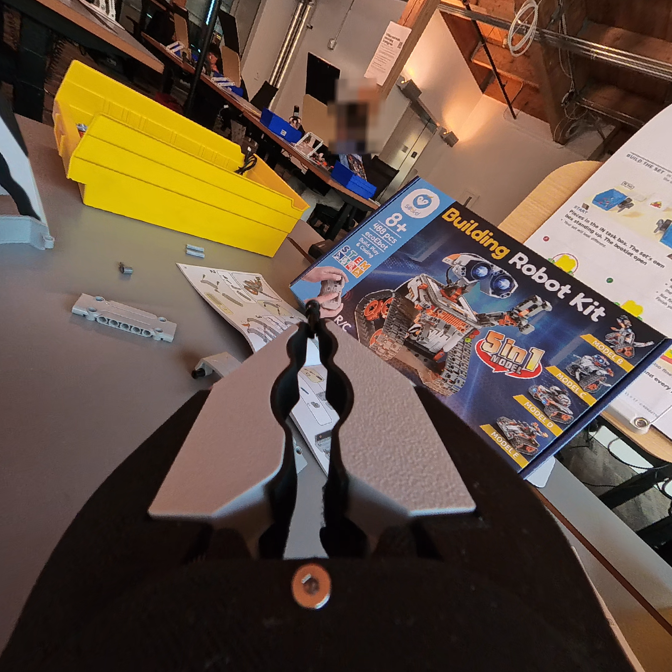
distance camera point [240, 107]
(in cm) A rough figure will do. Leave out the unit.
274

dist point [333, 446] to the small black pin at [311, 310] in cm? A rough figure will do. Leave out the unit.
8

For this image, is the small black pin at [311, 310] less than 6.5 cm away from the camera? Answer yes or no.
no

